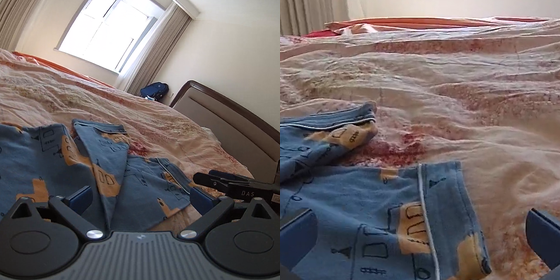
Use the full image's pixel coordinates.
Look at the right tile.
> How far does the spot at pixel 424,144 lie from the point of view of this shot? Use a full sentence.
The spot at pixel 424,144 lies at roughly 12.3 inches from the camera.
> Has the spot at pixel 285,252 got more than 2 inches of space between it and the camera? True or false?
true
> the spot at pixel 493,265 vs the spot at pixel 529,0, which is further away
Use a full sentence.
Of the spot at pixel 493,265 and the spot at pixel 529,0, the more distant from the viewpoint is the spot at pixel 529,0.
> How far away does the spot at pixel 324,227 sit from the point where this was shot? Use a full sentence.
The spot at pixel 324,227 lies at roughly 8.4 inches from the camera.
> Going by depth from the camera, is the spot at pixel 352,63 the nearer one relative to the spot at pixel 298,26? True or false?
true
